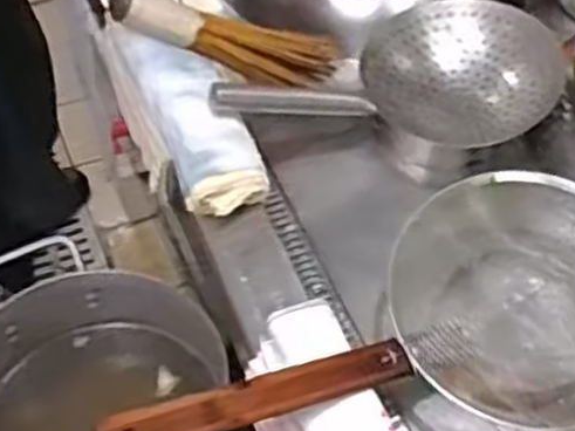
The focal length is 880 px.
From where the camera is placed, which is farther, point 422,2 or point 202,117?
point 422,2

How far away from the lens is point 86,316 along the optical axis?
1.141 meters

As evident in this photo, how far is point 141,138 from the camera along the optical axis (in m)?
1.086

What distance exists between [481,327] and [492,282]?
0.054 metres

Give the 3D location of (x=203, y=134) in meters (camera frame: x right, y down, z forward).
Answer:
(-0.093, -0.091, 0.989)

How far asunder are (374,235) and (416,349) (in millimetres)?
229

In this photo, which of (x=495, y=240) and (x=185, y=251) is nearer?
(x=495, y=240)

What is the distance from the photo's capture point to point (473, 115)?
1075 mm

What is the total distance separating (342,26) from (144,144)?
323 mm

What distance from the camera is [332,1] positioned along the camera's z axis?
119.0cm

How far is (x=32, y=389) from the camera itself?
116.6cm

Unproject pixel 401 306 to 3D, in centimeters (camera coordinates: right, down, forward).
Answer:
(12.7, 10.2, 97.7)

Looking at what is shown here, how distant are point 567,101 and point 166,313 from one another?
0.575 meters

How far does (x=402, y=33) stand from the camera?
1.149 meters

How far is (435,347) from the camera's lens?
2.833ft

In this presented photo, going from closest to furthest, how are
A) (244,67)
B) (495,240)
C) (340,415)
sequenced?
(340,415)
(495,240)
(244,67)

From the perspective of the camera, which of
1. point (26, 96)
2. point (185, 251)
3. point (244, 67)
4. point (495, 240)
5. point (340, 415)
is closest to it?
point (340, 415)

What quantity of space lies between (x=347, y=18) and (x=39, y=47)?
1.336ft

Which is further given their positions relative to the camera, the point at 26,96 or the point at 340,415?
the point at 26,96

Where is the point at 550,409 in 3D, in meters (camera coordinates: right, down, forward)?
(0.270, 0.199, 0.885)

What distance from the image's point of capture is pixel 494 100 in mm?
1088

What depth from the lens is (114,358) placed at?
3.916ft

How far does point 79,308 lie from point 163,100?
11.67 inches
